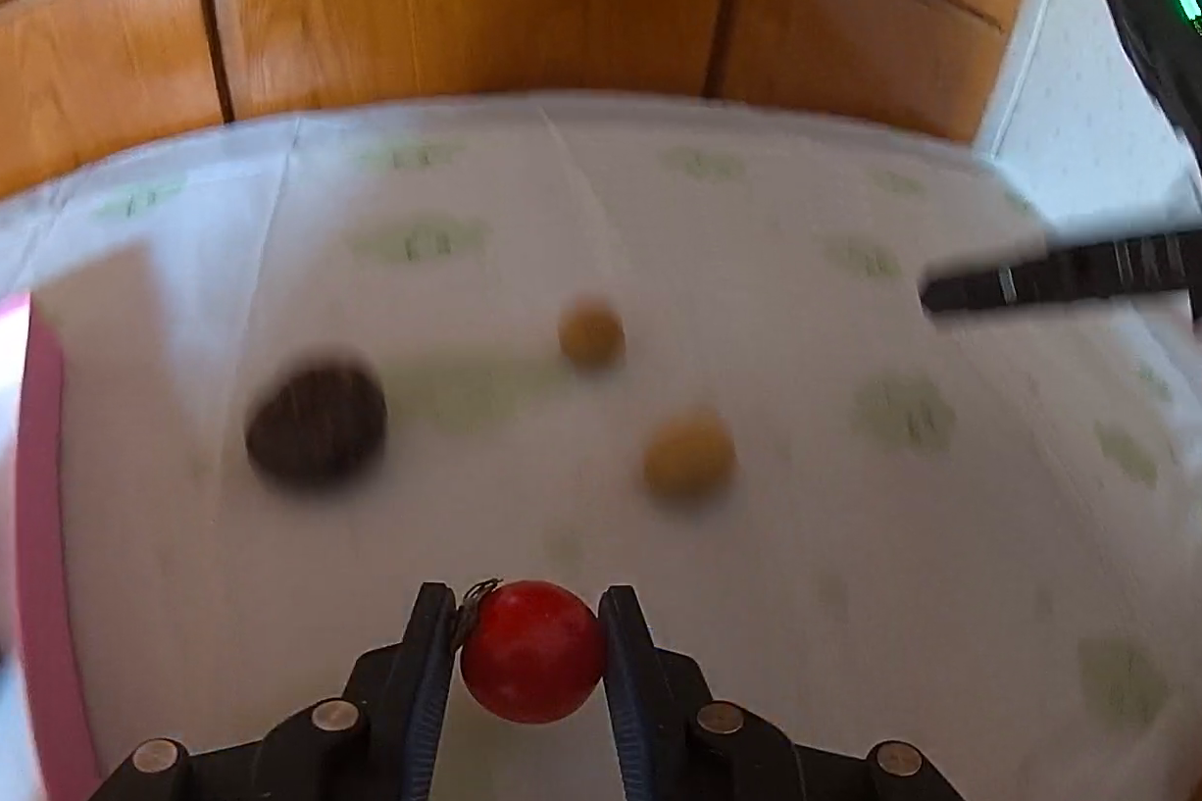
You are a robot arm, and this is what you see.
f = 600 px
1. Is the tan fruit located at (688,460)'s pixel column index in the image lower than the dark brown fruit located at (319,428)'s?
no
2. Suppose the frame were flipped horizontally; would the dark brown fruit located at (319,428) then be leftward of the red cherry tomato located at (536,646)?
no
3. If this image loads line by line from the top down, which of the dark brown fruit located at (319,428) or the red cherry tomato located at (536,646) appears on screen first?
the dark brown fruit
